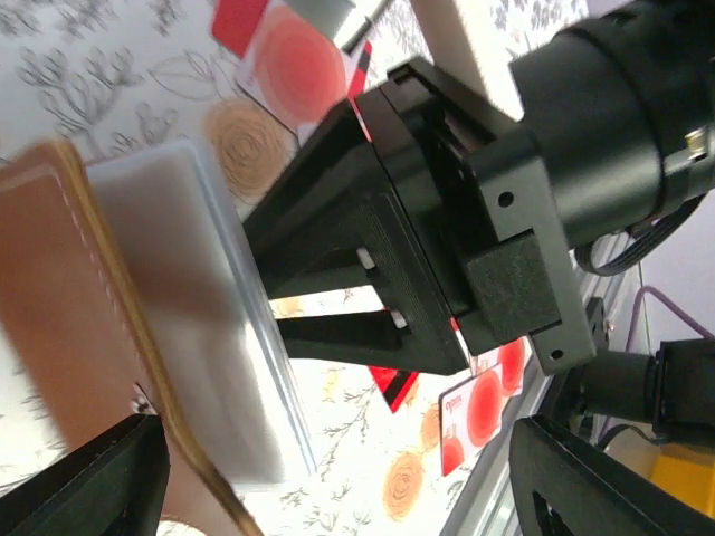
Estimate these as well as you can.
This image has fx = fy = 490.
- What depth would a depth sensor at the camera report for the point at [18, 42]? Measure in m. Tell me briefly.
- Looks like 0.129 m.
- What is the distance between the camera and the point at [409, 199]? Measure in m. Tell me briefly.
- About 0.108 m.
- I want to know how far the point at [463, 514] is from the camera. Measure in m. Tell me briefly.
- Its depth is about 0.330 m.
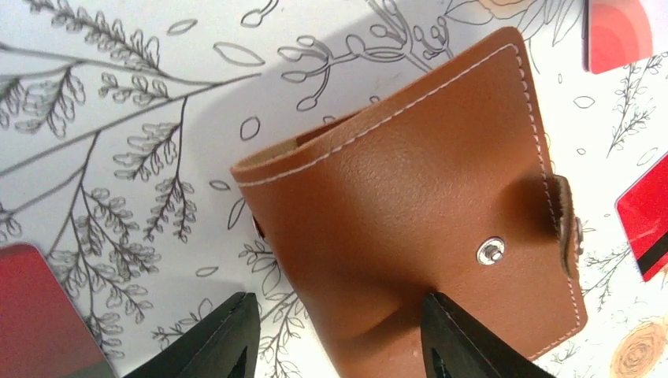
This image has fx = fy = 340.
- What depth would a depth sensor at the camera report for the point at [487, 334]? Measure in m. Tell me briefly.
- Looks like 0.065 m.
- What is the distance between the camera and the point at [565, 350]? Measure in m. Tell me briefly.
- About 0.151 m.
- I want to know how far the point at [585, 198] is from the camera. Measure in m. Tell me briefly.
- Its depth is about 0.129 m.
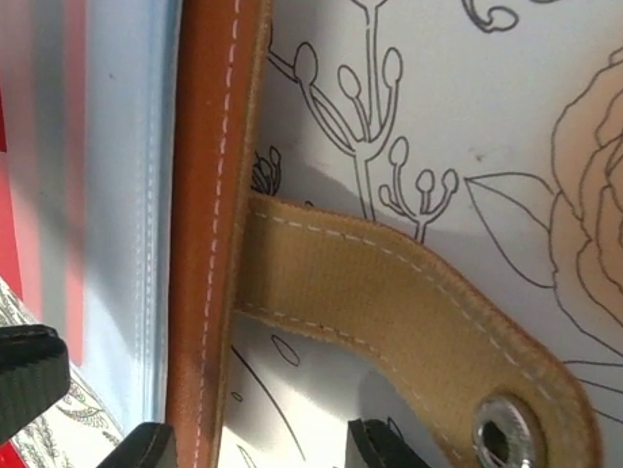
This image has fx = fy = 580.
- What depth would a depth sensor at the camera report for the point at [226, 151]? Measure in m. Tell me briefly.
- Looks like 0.082 m.
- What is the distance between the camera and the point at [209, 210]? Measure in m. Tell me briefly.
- About 0.087 m.
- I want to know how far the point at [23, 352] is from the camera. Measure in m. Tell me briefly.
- Its depth is about 0.085 m.
